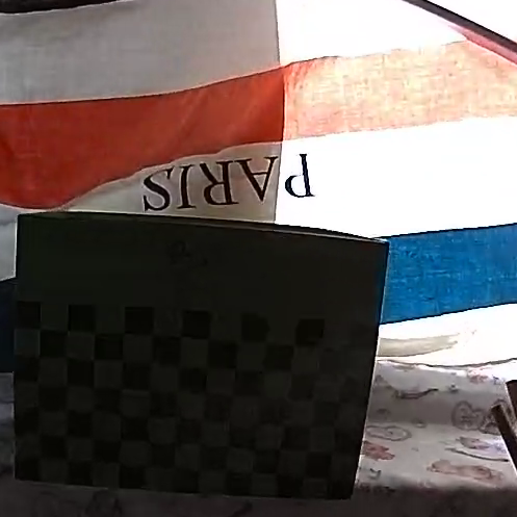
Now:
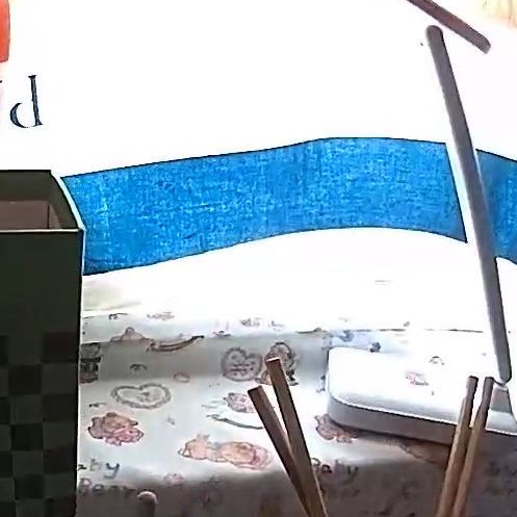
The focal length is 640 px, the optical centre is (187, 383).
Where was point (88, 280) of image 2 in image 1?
hidden
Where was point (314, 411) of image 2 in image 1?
out of view
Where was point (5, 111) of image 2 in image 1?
[282, 181]
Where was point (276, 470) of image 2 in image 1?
[510, 484]
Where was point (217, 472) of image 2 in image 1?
[463, 483]
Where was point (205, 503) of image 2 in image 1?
[451, 510]
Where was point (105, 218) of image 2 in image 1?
hidden
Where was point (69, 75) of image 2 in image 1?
[333, 156]
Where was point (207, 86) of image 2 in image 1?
[443, 172]
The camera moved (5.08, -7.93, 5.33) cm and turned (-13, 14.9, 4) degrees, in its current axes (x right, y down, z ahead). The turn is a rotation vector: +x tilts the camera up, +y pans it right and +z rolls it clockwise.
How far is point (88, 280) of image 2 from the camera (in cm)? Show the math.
In image 1: hidden, so can't triangulate
Depth by eye: about 38.8 cm
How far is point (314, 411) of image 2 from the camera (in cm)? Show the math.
In image 1: out of view, so can't triangulate
Depth by eye: about 39.2 cm
